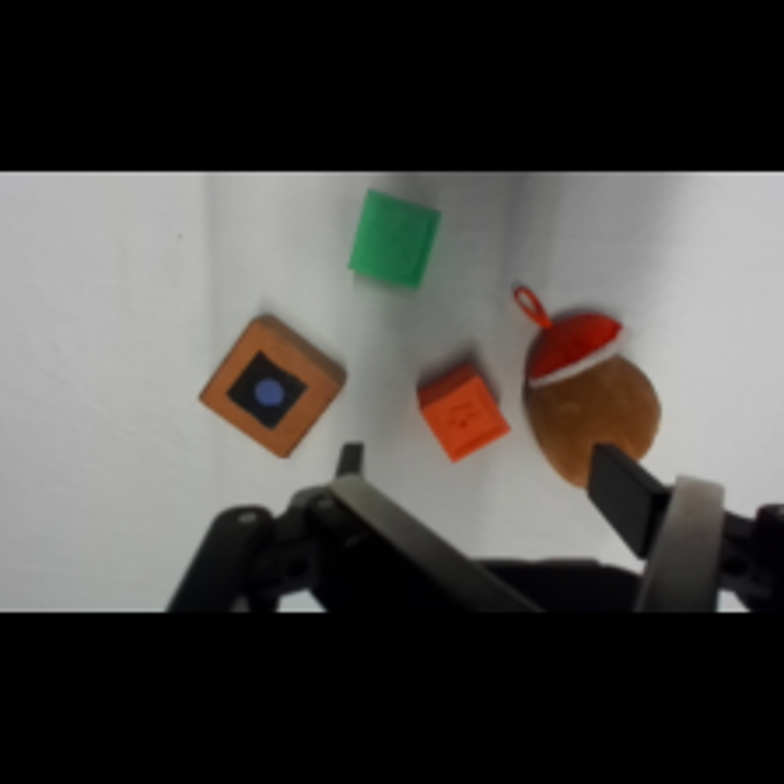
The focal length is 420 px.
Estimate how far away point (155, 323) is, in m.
0.376
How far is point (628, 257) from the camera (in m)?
0.362
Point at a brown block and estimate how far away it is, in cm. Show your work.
Pixel: (271, 362)
Edge pixels: (231, 355), (315, 418)
Size in the image = √((315 − 231)² + (418 − 355)²) = 105 px
Physical size ≈ 8.6 cm
Depth = focal length × physical size / size in the image = 420 × 8.6 / 105 = 34.4 cm
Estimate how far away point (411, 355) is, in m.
0.385
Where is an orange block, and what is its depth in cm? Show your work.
Pixel: (460, 411)
Edge pixels: (431, 430), (493, 396)
Size in the image = √((493 − 431)² + (430 − 396)²) = 71 px
Physical size ≈ 5.7 cm
Depth = focal length × physical size / size in the image = 420 × 5.7 / 71 = 33.7 cm
